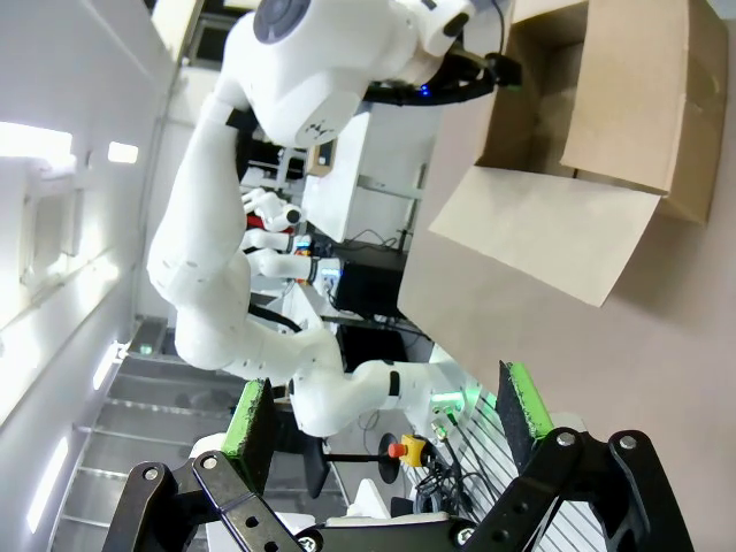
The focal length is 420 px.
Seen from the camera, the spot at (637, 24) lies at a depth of 29.8 centimeters.
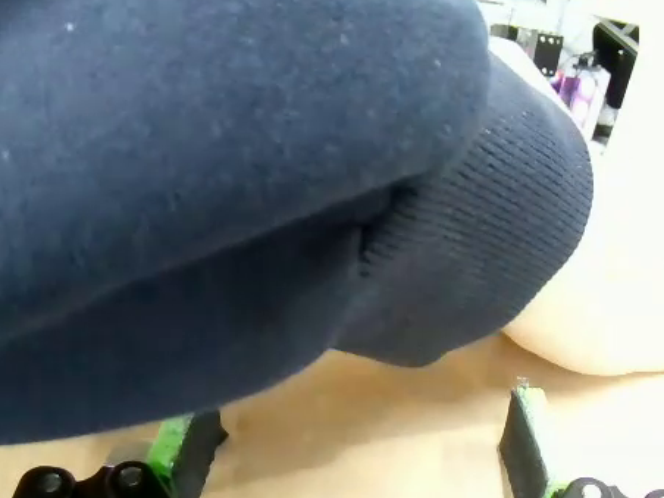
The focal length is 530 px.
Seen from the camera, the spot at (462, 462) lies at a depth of 24.9 centimeters.
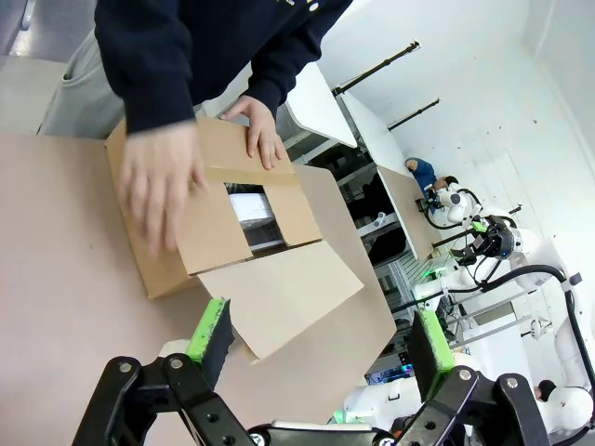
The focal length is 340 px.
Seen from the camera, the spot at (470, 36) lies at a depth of 221.0 centimeters.
